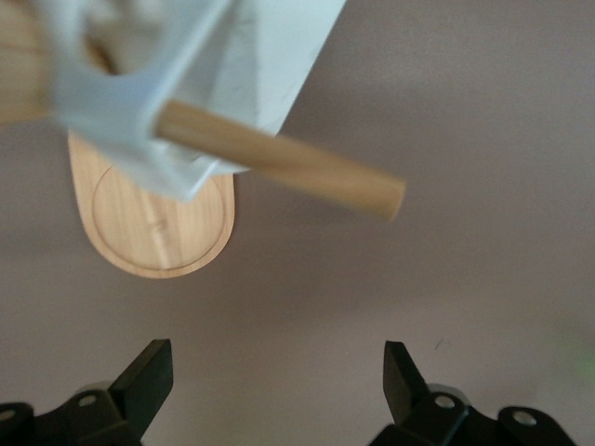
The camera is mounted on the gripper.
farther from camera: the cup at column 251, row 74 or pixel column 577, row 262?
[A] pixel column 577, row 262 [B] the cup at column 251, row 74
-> A
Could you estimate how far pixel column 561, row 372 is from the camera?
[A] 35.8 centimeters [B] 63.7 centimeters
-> B
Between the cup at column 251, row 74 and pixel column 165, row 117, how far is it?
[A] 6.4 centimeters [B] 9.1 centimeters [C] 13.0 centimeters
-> A
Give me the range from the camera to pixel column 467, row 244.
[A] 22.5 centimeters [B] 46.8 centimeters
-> B
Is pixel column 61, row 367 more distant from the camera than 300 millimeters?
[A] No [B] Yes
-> B
